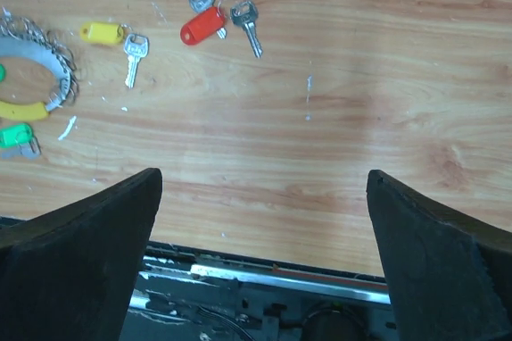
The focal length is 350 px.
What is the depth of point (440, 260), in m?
0.085
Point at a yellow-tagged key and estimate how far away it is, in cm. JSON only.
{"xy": [106, 33], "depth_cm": 34.5}
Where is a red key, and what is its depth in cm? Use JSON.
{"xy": [210, 21], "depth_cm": 32.7}
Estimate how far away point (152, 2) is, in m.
0.340
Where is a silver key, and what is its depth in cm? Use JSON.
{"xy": [243, 12], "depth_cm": 32.5}
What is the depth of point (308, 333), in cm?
30.6
